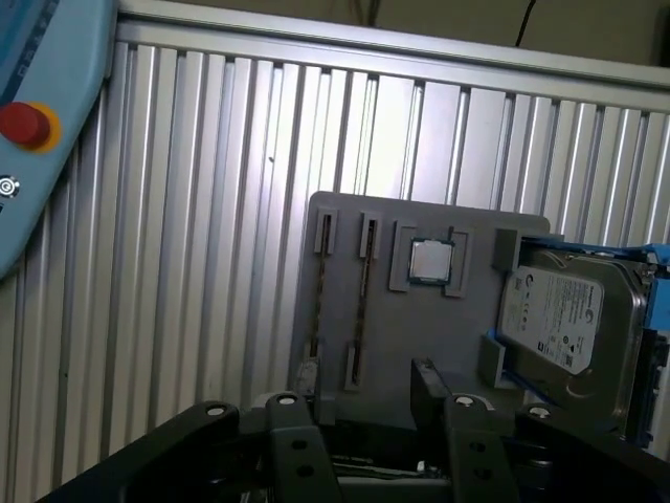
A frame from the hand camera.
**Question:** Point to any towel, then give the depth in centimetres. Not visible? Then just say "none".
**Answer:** none

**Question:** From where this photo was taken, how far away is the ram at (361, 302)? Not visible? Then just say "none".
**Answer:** 34.9 centimetres

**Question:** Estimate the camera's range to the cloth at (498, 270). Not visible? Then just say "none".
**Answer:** none

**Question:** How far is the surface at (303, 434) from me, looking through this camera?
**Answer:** 9.3 centimetres

